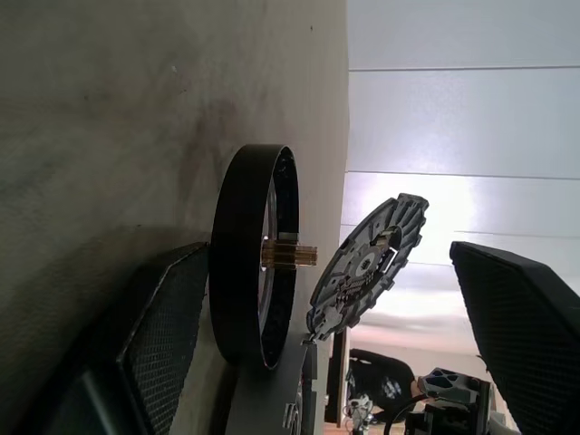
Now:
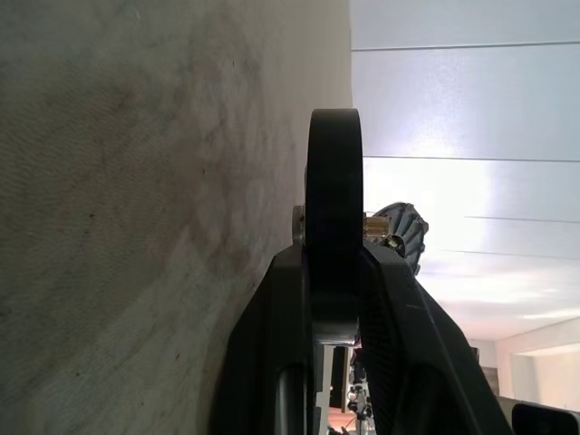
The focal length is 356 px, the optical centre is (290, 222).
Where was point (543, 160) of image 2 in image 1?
[534, 178]
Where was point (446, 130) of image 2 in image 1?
[440, 147]
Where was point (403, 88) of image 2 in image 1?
[399, 106]
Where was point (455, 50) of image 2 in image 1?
[448, 71]
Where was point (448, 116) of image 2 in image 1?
[441, 134]
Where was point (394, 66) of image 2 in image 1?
[390, 86]
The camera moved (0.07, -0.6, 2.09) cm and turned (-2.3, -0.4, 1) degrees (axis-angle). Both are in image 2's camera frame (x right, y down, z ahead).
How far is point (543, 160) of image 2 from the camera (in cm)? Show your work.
In image 1: (534, 178)
Lens distortion: small
With the camera's turn undone = (534, 178) rotated by (2.3, 0.4, -1) degrees = (538, 159)
Disparity in x = 538 - 543 = -5 px, too small to triangulate
Depth ≈ 93.6 cm
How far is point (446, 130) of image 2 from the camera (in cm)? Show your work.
In image 1: (440, 147)
Lens distortion: small
With the camera's turn undone = (440, 147) rotated by (2.3, 0.4, -1) degrees = (443, 129)
Disparity in x = 443 - 446 = -3 px, too small to triangulate
Depth ≈ 90.7 cm
